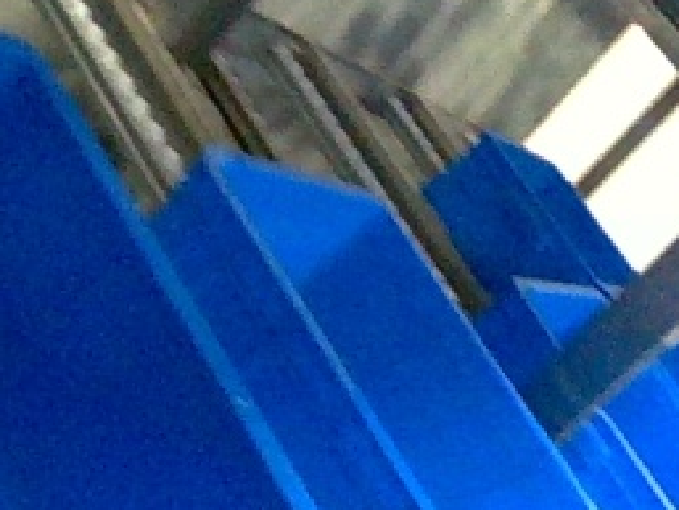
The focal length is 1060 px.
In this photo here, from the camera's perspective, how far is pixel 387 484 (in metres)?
0.673

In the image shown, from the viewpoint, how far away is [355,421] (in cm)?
68.5

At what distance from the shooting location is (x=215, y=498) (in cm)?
52.5

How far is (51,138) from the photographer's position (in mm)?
579

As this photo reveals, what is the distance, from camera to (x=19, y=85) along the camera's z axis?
590 millimetres
